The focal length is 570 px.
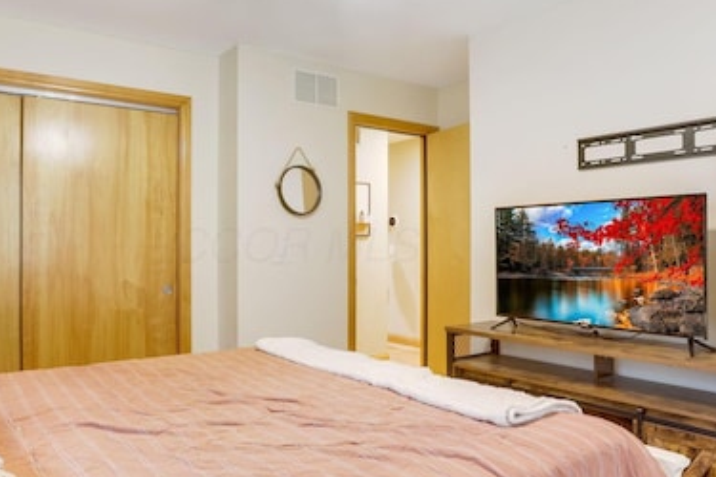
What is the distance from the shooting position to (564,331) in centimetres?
289

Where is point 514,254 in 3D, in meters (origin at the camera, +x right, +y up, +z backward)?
(0.77, -0.08, -2.95)

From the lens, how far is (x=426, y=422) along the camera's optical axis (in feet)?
4.89

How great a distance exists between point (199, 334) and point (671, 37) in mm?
2951

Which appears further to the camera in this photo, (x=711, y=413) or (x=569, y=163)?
(x=569, y=163)

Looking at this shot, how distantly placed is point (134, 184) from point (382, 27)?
173cm

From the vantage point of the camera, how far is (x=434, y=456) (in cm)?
126

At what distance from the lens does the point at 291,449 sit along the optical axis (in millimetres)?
1294

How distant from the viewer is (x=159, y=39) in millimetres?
3293

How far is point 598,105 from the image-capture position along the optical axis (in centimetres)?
290

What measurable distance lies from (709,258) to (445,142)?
2.20 meters

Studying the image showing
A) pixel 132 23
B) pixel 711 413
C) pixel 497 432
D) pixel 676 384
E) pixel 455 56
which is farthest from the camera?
pixel 455 56

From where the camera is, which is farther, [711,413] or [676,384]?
[676,384]

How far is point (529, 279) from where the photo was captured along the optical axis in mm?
2876

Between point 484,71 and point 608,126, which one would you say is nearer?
point 608,126

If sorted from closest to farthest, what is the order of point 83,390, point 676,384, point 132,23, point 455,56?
point 83,390, point 676,384, point 132,23, point 455,56

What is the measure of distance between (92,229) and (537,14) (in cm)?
274

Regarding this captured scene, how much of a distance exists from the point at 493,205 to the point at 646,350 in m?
1.18

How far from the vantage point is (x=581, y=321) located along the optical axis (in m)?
2.67

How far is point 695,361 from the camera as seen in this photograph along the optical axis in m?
2.21

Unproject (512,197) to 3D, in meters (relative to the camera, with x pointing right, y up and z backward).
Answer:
(0.84, 0.22, -3.24)

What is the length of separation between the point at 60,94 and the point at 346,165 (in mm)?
1879

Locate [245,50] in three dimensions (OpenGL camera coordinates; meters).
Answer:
(-0.71, 1.17, -3.47)
